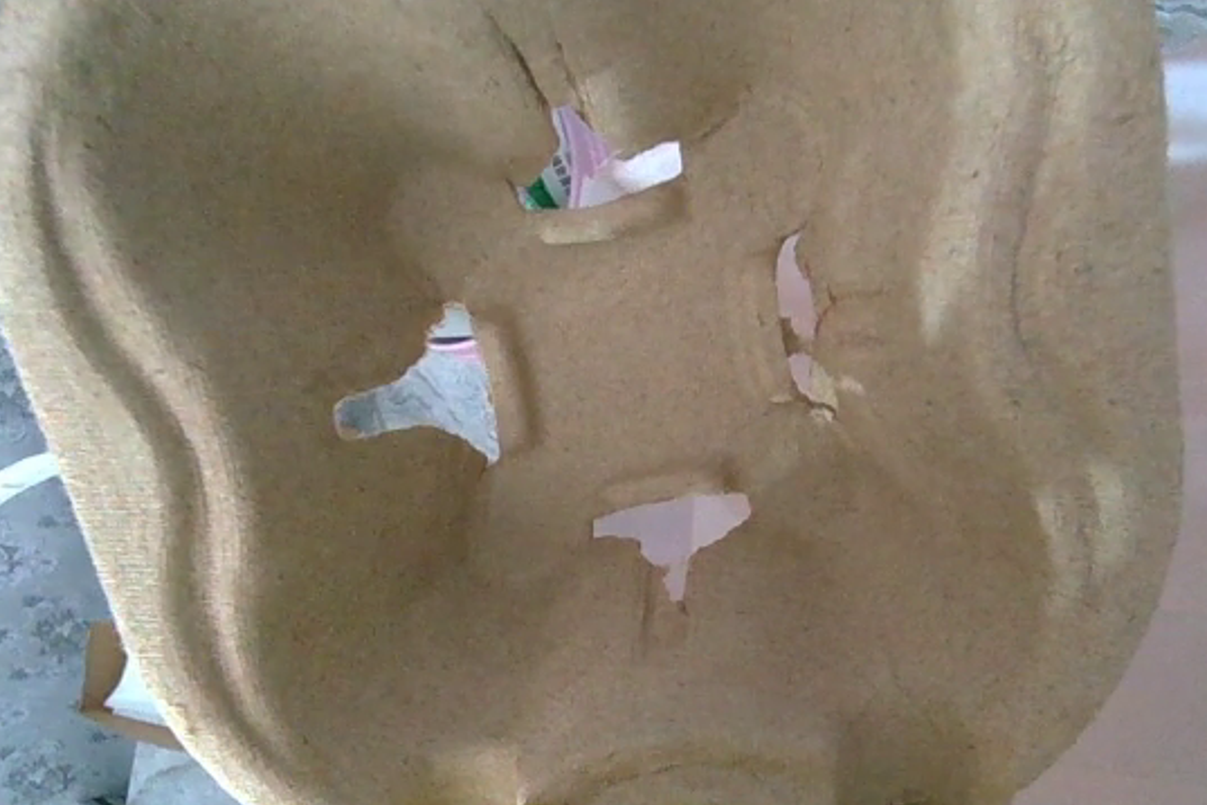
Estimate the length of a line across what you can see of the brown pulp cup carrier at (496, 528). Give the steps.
Physical span ≈ 10.2 cm
Opposite edges: (84, 528), (1176, 528)
Apparent span = 1176 - 84 = 1092 px
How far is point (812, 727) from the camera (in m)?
0.092
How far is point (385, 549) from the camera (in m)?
0.102
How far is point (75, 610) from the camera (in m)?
0.671
